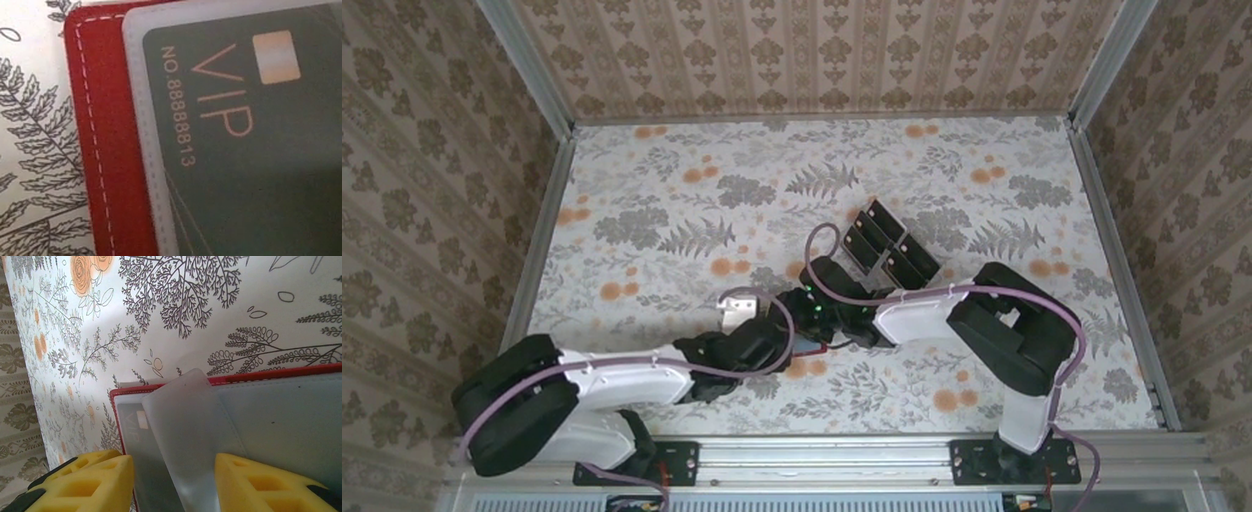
Relative to the camera, the red card holder @ (102, 215) sits at a depth of 99 mm.
The distance between the lens and the spot at pixel (308, 244) is 91 mm.
The dark credit card @ (279, 215) lies at roughly 93 mm from the camera.
The z-distance from the camera to the spot at pixel (31, 200) is 107 mm.
The spot at pixel (266, 140) is at a depth of 96 mm.
The spot at pixel (107, 119) is at a depth of 101 mm.
In camera coordinates, the spot at pixel (97, 233) has a depth of 99 mm.
